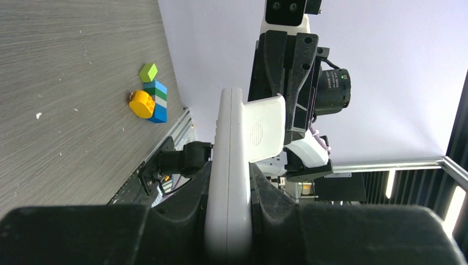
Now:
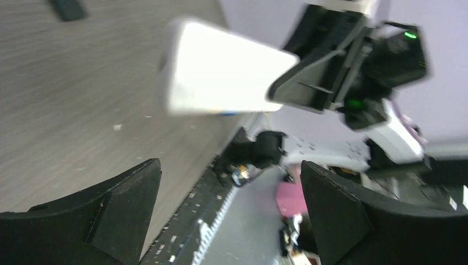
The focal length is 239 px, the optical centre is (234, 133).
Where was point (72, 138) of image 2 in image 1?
out of view
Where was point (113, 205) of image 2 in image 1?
on the gripper
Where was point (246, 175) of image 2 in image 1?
[170, 186]
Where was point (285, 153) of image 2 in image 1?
[212, 163]
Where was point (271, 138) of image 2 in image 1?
[199, 149]
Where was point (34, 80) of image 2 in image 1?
out of view
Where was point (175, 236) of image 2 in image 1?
hidden
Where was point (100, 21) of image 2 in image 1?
out of view
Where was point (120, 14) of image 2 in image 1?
out of view
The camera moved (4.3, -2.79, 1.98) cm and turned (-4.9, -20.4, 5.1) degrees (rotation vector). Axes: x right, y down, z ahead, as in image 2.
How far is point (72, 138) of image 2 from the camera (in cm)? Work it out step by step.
Match in image 1: out of view, so can't triangulate
Estimated depth ≈ 31.4 cm
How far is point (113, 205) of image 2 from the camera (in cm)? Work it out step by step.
Match in image 1: it moves with the camera, so can't triangulate
Estimated depth ≈ 9.0 cm
